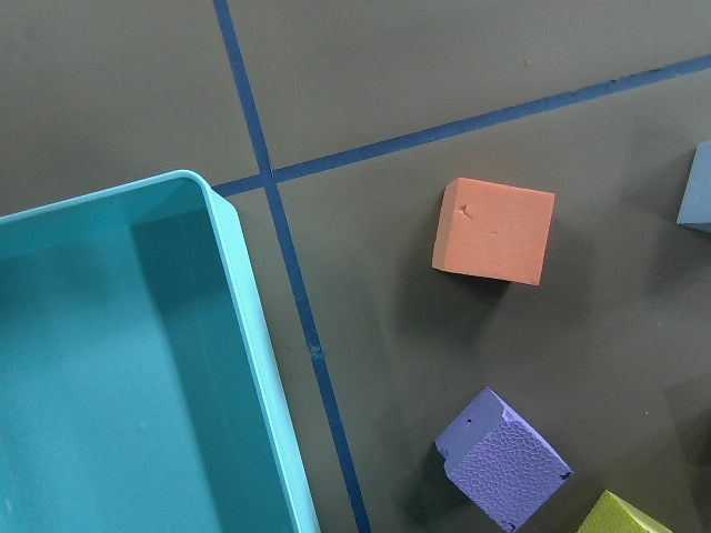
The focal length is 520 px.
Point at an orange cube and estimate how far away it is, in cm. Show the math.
Location: (492, 230)
Edge pixels: (439, 221), (547, 240)
Span in pixels = √((547 - 439)² + (240 - 221)²) = 110 px
Real span ≈ 7.1 cm
Depth = focal length · real span / span in pixels = 520 · 7.1 / 110 = 33.6 cm
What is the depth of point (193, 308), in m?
0.386
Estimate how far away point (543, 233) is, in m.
0.328
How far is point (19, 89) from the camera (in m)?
0.380
